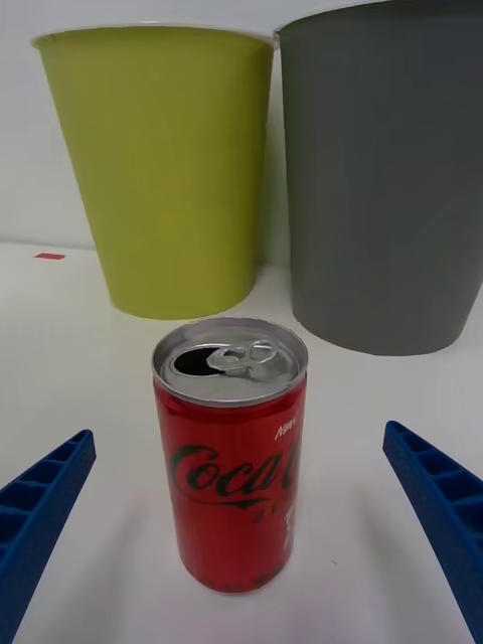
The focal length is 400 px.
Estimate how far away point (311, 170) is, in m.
0.282
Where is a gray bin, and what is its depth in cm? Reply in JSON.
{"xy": [384, 133], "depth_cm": 23.7}
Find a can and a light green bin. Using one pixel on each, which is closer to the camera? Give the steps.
Can: at (230, 415), depth ≈ 11.3 cm
Light green bin: at (166, 155), depth ≈ 29.8 cm
Compare the depths: 11.3 < 29.8
Answer: can
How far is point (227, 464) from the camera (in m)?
0.122
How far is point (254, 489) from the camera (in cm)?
12.9
